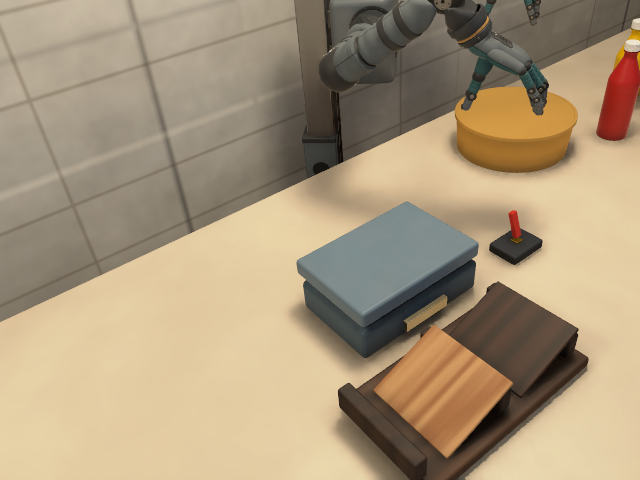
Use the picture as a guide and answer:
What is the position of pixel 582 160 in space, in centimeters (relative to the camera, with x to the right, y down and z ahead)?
(58.3, -17.6, 129.1)

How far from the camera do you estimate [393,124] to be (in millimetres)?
2187

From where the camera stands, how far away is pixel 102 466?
786 millimetres

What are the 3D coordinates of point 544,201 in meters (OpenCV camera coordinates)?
(0.456, -0.078, 1.181)

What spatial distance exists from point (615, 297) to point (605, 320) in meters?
0.061

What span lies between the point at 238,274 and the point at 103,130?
2.295 feet

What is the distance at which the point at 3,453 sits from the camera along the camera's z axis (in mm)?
814

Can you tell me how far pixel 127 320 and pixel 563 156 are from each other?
3.224 feet

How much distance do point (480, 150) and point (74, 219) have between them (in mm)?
1075

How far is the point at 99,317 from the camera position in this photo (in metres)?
1.018

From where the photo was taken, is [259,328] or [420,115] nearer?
[259,328]

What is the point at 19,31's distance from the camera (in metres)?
1.301

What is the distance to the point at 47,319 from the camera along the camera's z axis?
102.4 cm

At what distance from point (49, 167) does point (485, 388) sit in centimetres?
121.5

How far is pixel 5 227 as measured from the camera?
1.480 m

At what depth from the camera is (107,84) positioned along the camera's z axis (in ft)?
4.830

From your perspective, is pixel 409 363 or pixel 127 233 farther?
pixel 127 233

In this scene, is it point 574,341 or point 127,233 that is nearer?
point 574,341

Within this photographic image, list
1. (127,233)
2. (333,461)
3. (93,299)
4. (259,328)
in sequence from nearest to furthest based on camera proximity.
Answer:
1. (333,461)
2. (259,328)
3. (93,299)
4. (127,233)

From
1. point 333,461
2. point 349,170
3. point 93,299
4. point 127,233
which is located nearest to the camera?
point 333,461

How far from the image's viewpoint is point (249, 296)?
102.9 cm

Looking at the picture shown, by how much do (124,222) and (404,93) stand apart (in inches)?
43.59

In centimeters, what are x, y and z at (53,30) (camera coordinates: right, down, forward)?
(-61.5, -48.3, 134.1)
